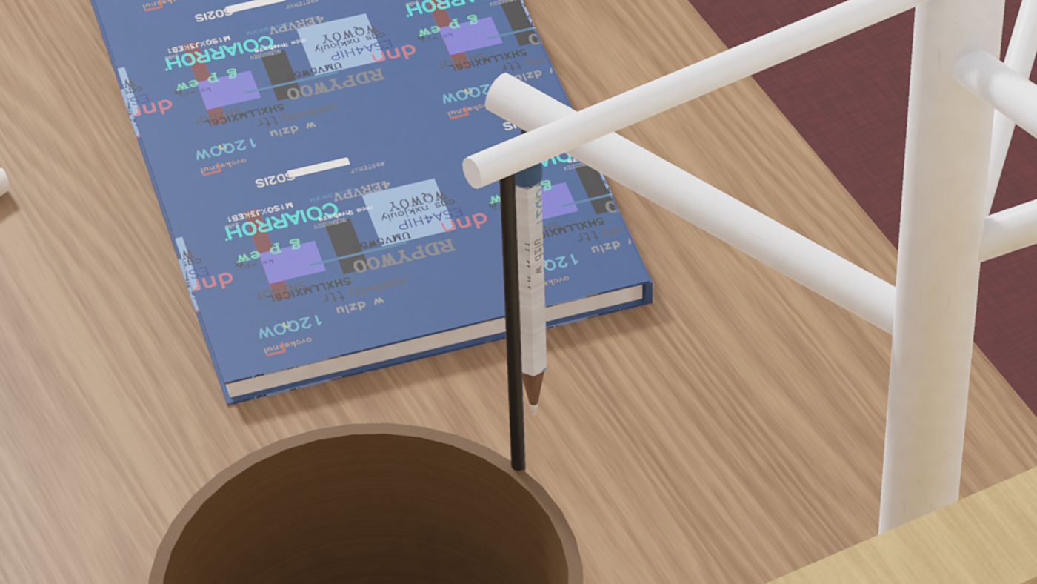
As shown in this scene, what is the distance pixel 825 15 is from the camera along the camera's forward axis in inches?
29.11

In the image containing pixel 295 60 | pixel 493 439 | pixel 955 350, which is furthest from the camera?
pixel 295 60

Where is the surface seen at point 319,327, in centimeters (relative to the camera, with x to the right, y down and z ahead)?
(-5.7, 1.0, 106.4)

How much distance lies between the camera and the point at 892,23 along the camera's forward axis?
8.375 ft

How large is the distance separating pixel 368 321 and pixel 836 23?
349mm

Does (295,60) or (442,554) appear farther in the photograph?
(295,60)

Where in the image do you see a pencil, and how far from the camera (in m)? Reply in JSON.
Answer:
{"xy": [531, 280], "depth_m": 0.924}

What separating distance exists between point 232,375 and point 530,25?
0.169m

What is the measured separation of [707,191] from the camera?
0.858 metres

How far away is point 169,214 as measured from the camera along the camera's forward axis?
3.601 feet

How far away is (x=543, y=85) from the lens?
3.715 feet

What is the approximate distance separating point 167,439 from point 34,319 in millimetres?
64

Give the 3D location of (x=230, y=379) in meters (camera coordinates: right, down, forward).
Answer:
(-0.082, 0.025, 1.051)

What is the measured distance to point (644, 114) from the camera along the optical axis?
0.717 meters

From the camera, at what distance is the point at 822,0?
257.1 centimetres

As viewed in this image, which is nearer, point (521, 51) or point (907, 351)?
point (907, 351)

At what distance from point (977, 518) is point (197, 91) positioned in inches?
21.98

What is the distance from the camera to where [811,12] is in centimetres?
256.2
